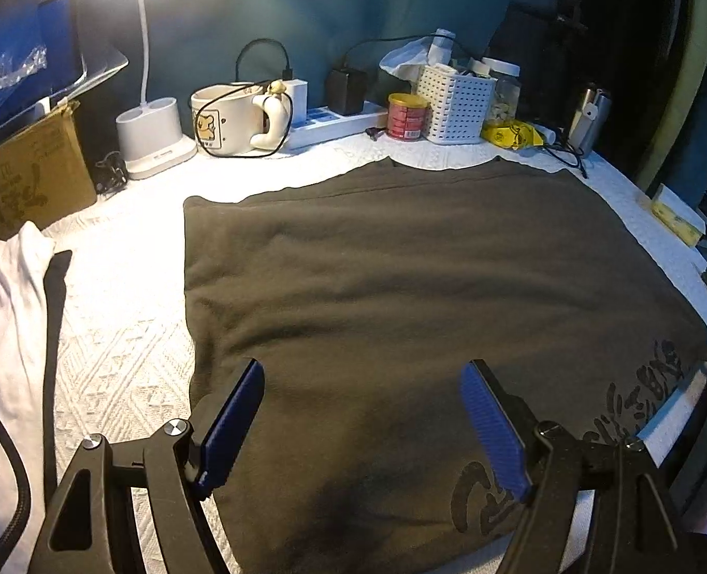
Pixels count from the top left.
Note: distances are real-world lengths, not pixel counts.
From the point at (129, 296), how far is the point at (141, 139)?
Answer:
25cm
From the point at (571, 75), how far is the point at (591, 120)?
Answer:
23cm
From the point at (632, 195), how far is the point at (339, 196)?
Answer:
57cm
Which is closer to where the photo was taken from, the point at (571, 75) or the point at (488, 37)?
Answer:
the point at (488, 37)
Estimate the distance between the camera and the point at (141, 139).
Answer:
31cm
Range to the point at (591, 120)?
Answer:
41cm
